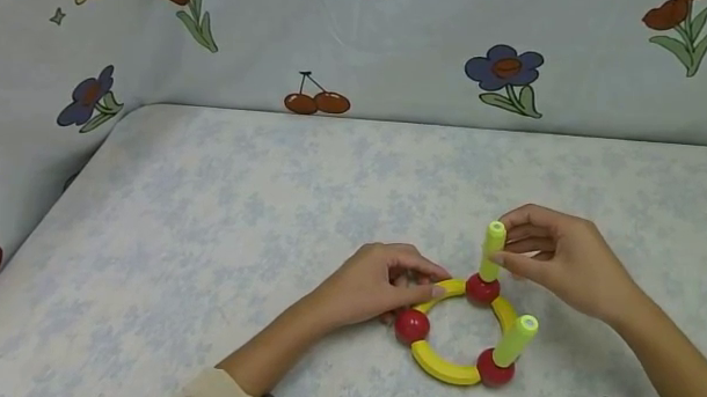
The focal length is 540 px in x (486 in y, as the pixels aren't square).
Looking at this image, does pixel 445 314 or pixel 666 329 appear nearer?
pixel 666 329

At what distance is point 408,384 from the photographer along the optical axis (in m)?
0.541

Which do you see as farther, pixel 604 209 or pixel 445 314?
pixel 604 209

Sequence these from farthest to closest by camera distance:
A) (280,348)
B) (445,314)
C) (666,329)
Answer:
1. (445,314)
2. (280,348)
3. (666,329)

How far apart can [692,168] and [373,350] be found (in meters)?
0.488

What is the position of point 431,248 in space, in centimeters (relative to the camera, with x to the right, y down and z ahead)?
(9.0, 6.2, 63.3)

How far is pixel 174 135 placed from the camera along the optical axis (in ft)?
2.582

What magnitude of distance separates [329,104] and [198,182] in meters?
0.212

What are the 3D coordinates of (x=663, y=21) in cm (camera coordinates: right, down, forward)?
(36.0, -22.6, 58.1)

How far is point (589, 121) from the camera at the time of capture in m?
0.733

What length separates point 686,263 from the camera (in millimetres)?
600

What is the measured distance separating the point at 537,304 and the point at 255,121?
1.542ft

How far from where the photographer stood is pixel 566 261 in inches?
18.52

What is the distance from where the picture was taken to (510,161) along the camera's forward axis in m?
0.717

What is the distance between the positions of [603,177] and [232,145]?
50.2 cm

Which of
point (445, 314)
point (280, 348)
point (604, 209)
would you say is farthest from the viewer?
point (604, 209)

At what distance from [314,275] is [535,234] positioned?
0.249 metres

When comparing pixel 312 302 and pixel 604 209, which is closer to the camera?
pixel 312 302

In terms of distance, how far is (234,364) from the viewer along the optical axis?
503 mm

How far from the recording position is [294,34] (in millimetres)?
694

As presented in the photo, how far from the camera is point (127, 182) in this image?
2.394ft

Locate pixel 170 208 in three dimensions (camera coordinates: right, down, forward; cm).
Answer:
(-22.4, 1.1, 70.0)

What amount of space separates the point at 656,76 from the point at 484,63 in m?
0.220
